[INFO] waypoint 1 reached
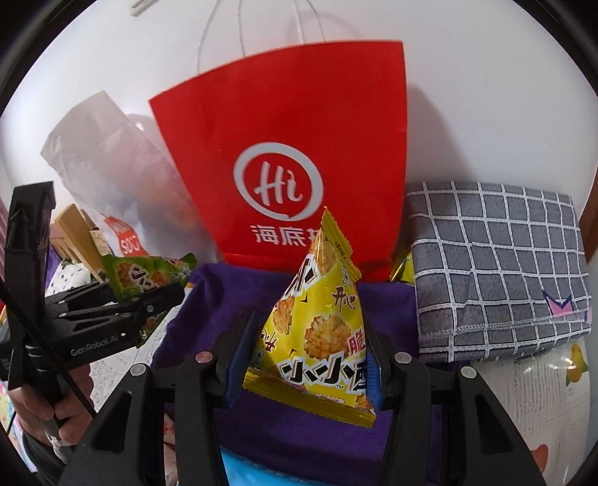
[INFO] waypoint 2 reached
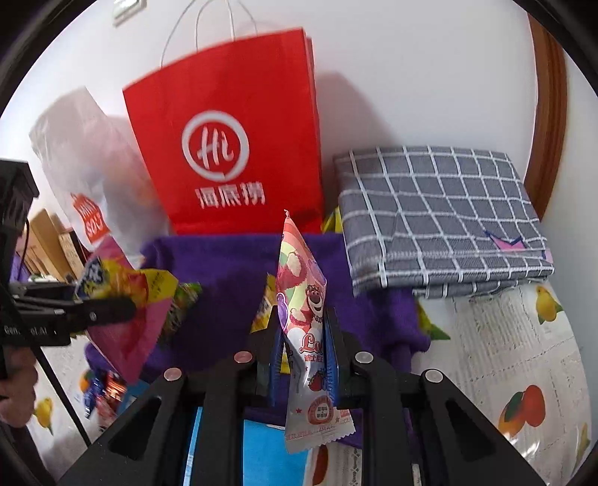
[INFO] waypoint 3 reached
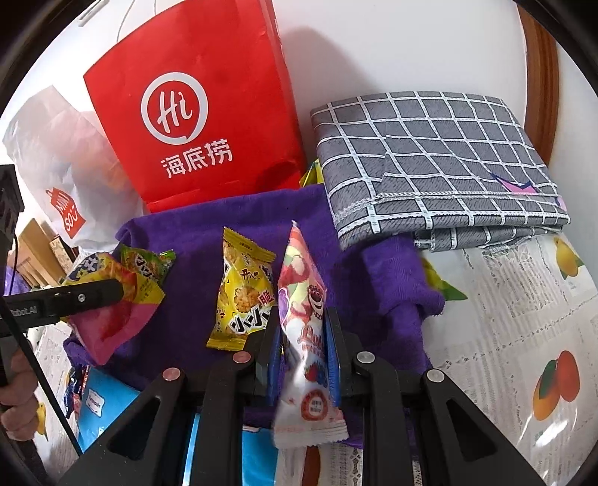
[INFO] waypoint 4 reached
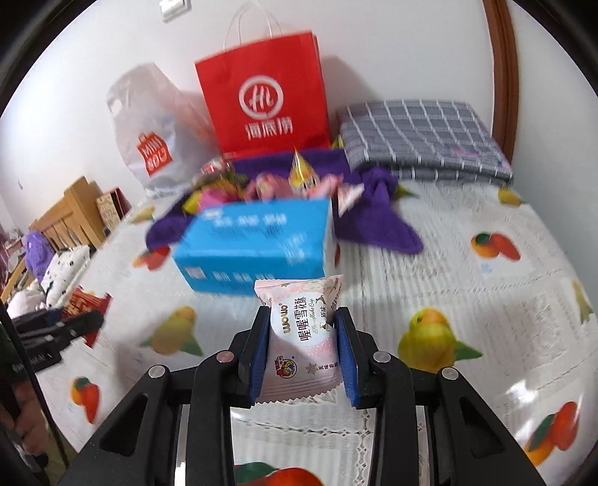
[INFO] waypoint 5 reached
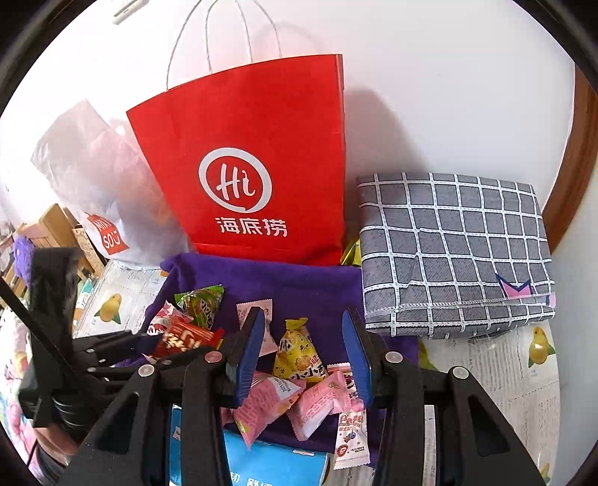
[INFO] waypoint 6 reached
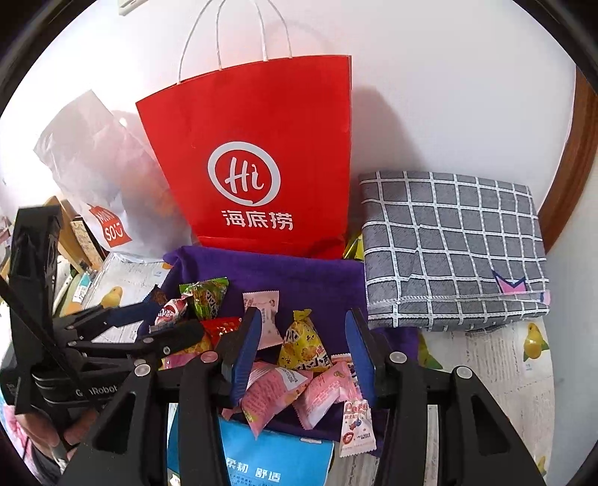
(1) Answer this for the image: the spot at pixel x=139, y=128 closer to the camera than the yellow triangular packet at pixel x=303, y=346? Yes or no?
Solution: no
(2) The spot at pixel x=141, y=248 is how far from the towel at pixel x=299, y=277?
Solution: 27.0 centimetres
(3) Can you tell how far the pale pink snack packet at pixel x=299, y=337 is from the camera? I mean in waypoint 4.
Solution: 10.0 centimetres
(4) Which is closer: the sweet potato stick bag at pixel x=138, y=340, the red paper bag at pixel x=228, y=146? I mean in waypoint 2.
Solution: the sweet potato stick bag
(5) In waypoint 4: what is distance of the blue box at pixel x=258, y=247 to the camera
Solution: 19.2 centimetres
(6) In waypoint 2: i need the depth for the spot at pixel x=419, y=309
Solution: 22.2 centimetres
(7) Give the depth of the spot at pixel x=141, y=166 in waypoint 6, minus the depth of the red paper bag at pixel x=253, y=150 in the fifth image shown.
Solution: 6.3 centimetres
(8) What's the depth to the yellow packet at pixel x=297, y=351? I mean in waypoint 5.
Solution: 20.6 centimetres
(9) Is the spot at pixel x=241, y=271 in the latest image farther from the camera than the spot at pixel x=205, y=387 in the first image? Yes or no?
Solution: yes
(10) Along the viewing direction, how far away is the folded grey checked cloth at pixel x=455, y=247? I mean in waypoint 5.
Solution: 25.8 centimetres
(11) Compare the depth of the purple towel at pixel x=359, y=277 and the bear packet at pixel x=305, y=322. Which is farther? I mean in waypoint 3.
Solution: the purple towel
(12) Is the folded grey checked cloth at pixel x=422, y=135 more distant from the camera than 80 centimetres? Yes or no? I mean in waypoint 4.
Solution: no
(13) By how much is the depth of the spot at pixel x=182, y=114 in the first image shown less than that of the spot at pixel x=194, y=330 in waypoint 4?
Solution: 4.7 centimetres
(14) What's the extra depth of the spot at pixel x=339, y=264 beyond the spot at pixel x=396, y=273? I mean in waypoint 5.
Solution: 6.4 centimetres
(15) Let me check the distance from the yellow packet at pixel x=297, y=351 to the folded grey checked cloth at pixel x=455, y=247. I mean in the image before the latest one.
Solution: 23.7 centimetres
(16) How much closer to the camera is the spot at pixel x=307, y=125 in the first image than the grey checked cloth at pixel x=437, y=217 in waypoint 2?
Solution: 9.5 centimetres
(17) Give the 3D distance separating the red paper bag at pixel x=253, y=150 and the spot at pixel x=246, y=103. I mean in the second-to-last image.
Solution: 4.6 centimetres
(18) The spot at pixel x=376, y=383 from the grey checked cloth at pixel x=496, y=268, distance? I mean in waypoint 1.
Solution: 24.4 centimetres
